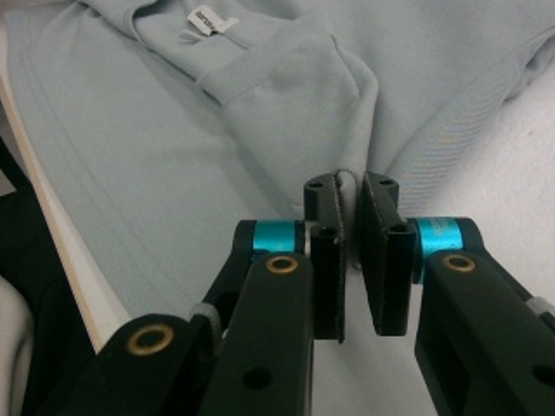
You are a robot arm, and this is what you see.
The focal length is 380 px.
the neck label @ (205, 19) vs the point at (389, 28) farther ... the neck label @ (205, 19)
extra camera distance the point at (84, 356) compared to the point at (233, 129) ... 0.053 metres
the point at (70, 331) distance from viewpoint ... 0.240 metres
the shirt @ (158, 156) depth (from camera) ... 0.180 metres
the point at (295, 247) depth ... 0.088 metres
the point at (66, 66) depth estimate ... 0.252 metres
